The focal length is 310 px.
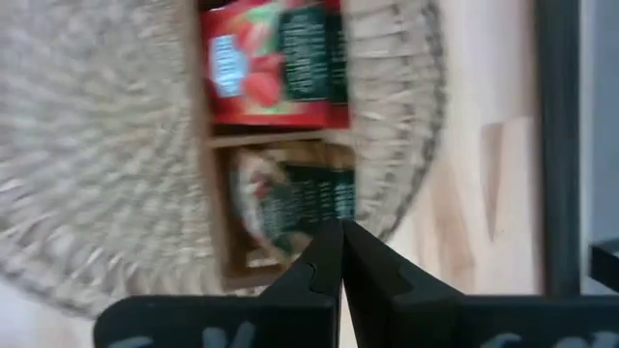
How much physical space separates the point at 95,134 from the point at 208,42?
112 millimetres

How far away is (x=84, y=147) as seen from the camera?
8.35 inches

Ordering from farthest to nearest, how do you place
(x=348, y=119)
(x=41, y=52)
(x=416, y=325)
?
(x=41, y=52) → (x=348, y=119) → (x=416, y=325)

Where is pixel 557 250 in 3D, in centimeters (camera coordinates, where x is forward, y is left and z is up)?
(26.7, -21.3, -6.4)

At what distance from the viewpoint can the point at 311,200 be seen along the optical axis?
0.543 feet

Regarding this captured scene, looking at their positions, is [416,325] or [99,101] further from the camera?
[99,101]

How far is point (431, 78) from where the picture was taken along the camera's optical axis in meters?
0.230

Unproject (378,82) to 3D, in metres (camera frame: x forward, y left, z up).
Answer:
(0.224, -0.049, 0.067)

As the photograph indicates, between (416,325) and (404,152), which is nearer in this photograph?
(416,325)

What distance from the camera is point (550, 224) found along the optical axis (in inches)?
10.39

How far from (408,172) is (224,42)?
0.525 feet

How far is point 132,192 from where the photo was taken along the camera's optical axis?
0.222 meters

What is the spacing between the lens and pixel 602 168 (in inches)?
10.98

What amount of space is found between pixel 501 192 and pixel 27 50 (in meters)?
0.356

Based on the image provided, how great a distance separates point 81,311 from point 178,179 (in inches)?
5.10

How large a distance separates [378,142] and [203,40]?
0.137 meters

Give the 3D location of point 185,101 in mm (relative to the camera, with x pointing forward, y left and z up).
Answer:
(211, 84, 51)

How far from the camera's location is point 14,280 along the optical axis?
0.742 ft

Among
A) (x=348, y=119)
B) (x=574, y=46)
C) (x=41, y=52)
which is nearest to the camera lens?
(x=348, y=119)

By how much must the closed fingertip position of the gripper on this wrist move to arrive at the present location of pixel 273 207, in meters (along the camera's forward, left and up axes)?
(0.065, 0.031, 0.001)

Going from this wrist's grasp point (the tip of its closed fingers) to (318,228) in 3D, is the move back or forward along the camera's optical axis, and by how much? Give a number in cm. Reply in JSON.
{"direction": "forward", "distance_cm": 5.6}

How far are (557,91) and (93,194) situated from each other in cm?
34.6

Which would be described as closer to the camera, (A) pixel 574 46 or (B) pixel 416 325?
(B) pixel 416 325

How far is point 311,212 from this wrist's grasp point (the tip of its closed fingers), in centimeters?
5.8

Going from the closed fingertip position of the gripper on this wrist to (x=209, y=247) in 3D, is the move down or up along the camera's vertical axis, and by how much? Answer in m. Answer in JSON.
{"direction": "down", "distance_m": 0.036}

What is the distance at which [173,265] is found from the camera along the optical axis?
23.7 cm

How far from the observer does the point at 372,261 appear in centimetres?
7.3
